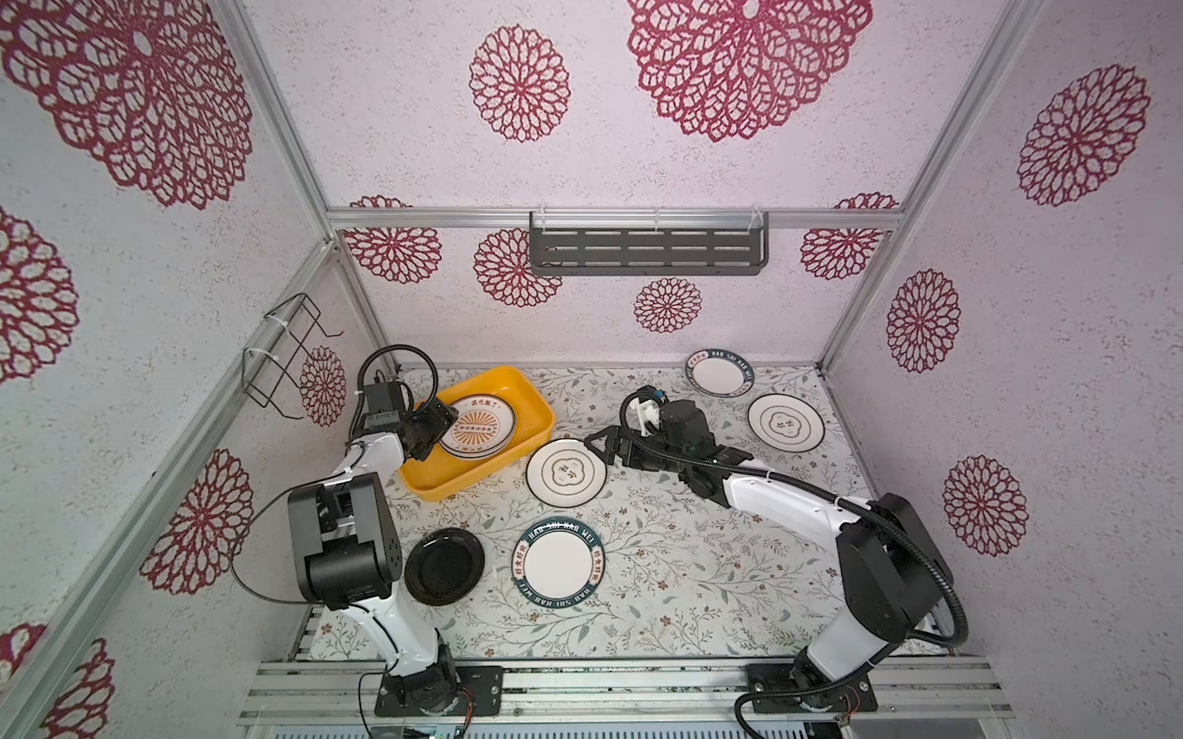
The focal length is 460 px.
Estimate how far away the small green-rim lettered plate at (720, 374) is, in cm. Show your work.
Edge pixels: (684, 374), (757, 374)
Physical size ≈ 19.4 cm
Size in the image = 757 - 684 = 73 px
Depth = focal length * physical size / size in the image = 460 * 19.4 / 73 = 122.2 cm
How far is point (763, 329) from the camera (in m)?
1.21
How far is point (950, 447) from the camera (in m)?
0.87
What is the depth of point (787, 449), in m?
1.05
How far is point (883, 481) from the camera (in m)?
1.06
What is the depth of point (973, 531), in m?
0.82
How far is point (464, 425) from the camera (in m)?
1.07
